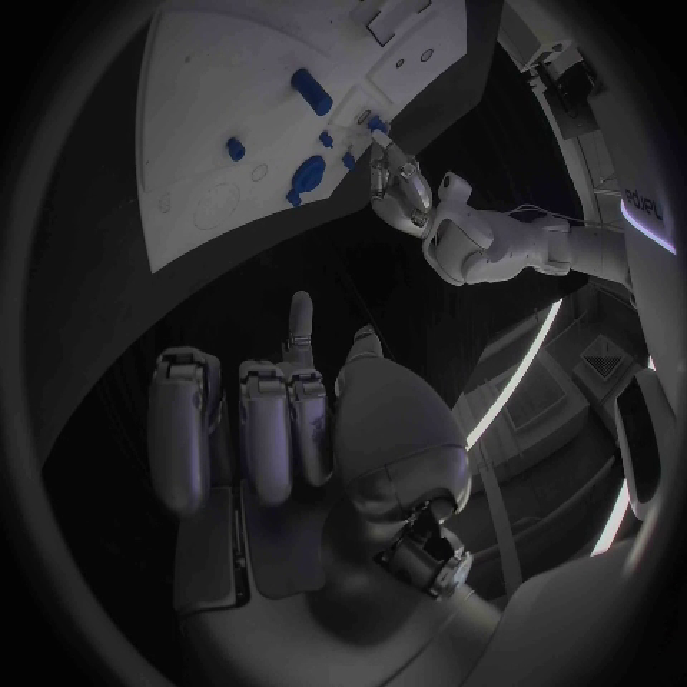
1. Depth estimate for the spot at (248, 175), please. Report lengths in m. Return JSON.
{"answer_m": 0.179}
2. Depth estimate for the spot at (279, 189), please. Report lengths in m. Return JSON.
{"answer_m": 0.253}
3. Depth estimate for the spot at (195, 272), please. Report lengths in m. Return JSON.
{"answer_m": 0.252}
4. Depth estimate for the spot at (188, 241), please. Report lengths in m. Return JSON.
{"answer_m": 0.181}
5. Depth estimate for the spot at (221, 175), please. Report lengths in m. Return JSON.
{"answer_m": 0.148}
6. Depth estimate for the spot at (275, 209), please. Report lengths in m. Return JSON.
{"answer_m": 0.292}
